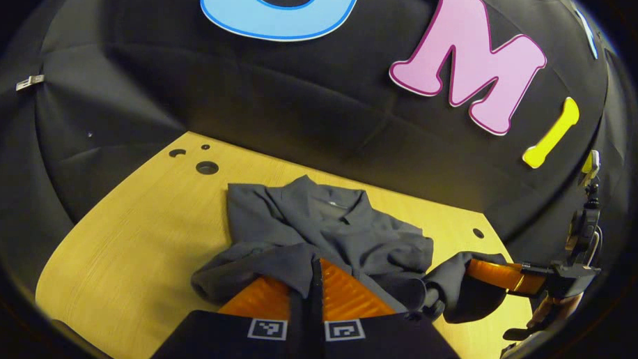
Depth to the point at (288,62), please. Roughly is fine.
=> 14in
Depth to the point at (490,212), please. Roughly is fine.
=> 26in
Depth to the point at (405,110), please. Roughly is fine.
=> 16in
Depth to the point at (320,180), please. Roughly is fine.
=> 23in
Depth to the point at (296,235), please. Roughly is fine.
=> 13in
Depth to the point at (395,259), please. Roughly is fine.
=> 14in
